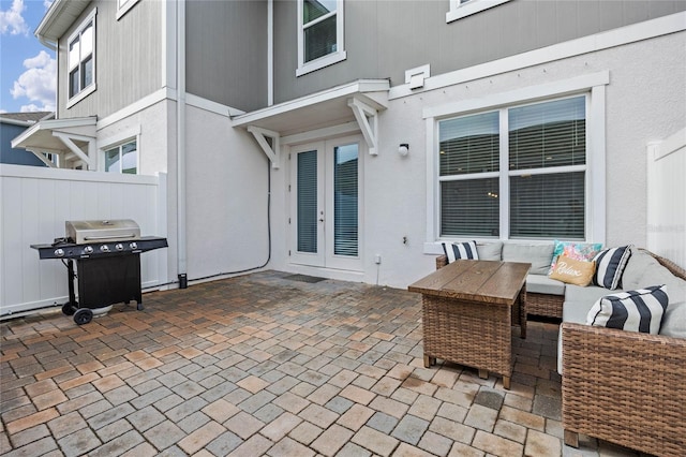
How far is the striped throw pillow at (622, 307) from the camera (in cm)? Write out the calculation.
Edge pixels: (594, 302), (666, 313)
True size ≈ 34.6 cm
Apparent size = √((666 - 594)² + (313 - 302)²) = 73 px
Focal length ≈ 320 px
Depth = focal length × true size / apparent size = 320 × 34.6 / 73 = 151.7 cm
